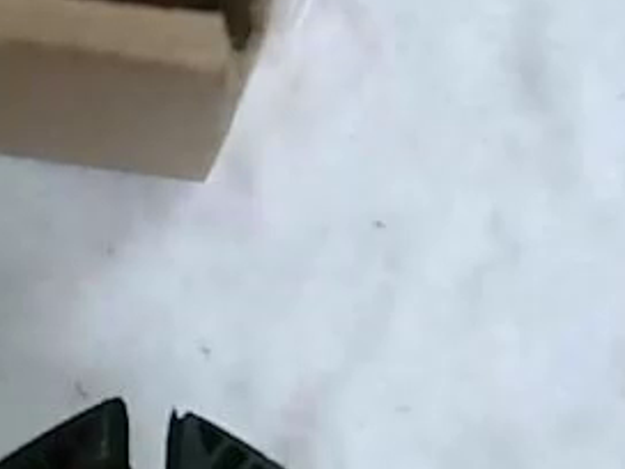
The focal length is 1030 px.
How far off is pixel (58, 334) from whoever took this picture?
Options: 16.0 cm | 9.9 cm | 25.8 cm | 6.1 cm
16.0 cm

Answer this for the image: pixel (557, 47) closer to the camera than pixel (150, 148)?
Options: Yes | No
No

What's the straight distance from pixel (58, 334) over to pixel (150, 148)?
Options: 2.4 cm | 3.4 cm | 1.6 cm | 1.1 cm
3.4 cm

